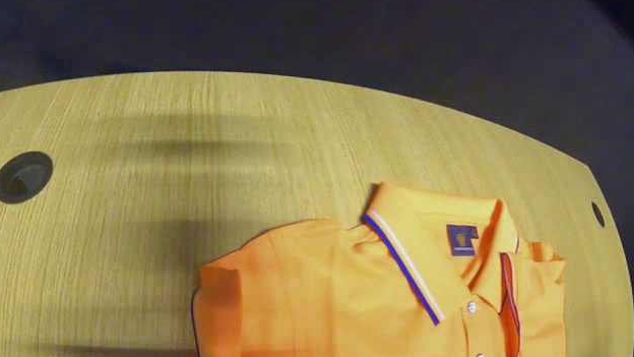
- range to the bench located at column 56, row 288: 15 cm
- the spot at column 451, row 193 depth: 33 cm
- the spot at column 320, row 206-the spot at column 30, row 335 closer to camera: the spot at column 30, row 335
